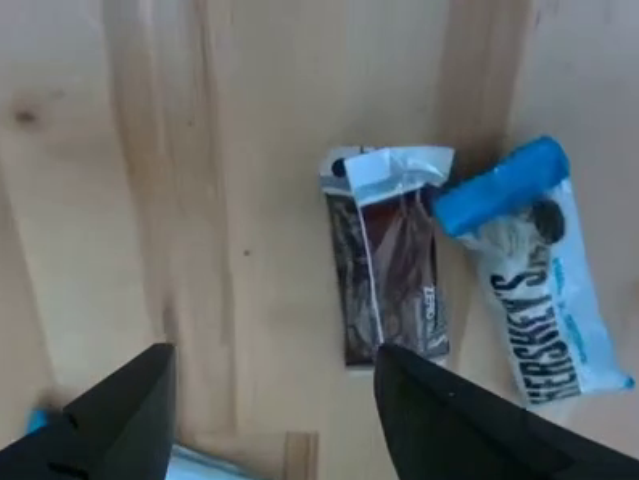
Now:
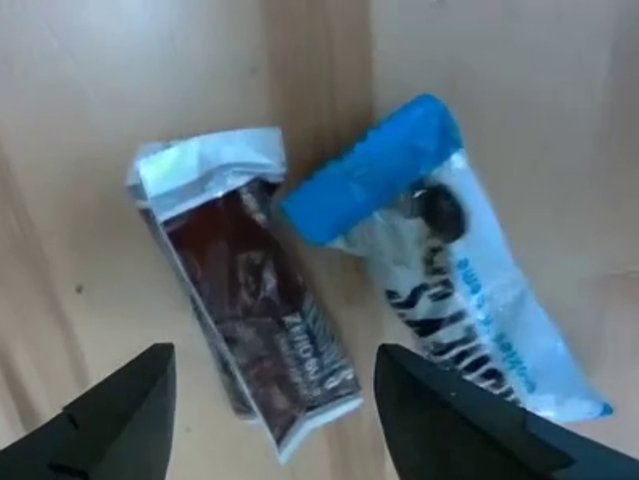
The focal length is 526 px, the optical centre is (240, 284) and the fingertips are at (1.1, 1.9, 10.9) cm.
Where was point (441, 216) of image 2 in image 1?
[551, 224]
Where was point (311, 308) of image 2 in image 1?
[438, 283]
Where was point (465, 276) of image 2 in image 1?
[556, 270]
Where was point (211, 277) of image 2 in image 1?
[379, 253]
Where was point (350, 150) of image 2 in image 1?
[491, 169]
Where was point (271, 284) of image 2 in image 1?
[419, 261]
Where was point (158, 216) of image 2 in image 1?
[357, 203]
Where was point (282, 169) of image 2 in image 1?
[445, 179]
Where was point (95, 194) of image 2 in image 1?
[283, 178]
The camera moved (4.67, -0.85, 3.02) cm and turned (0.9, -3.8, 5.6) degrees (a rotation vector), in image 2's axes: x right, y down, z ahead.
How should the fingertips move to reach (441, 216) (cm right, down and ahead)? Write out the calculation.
In image 1: (551, 224)
Lens distortion: small
With the camera's turn undone = (551, 224) rotated by (-0.9, 3.8, -5.6) degrees = (592, 197)
Shift in x = 592 - 441 = 151 px
Pixels from centre = 592 - 240 = 352 px
Depth = (focal length × move right - pixels from centre × move ahead) / shift = (526 × 4.67 - 352 × 3.02) / 151 = (2456.42 - 1063.04) / 151 = 1393.38 / 151 = 9.2 cm
Right of the camera = (x - centre x) × depth / focal length = (441 - 240) × 9.2 / 526 = 3.5 cm
Down from the camera = (y - centre y) × depth / focal length = (216 - 284) × 9.2 / 526 = -1.2 cm
Offset = (right, down, depth) - fingertips = (3.5, -1.2, 9.2) - (1.1, 1.9, 10.9) = (2.4, -3.1, -1.7) cm
Between the fingers? no
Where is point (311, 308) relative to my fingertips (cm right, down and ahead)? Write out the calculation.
In image 1: (438, 283)
Lens distortion: small
With the camera's turn undone = (438, 283) rotated by (-0.9, 3.8, -5.6) degrees = (478, 270)
Shift in x = 478 - 311 = 167 px
Pixels from centre = 478 - 240 = 238 px
Depth = (focal length × move right - pixels from centre × move ahead) / shift = (526 × 4.67 - 238 × 3.02) / 167 = (2456.42 - 718.76) / 167 = 1737.66 / 167 = 10.4 cm
Right of the camera = (x - centre x) × depth / focal length = (311 - 240) × 10.4 / 526 = 1.4 cm
Down from the camera = (y - centre y) × depth / focal length = (308 - 284) × 10.4 / 526 = 0.5 cm
Offset = (right, down, depth) - fingertips = (1.4, 0.5, 10.4) - (1.1, 1.9, 10.9) = (0.3, -1.4, -0.5) cm
Between the fingers? maybe
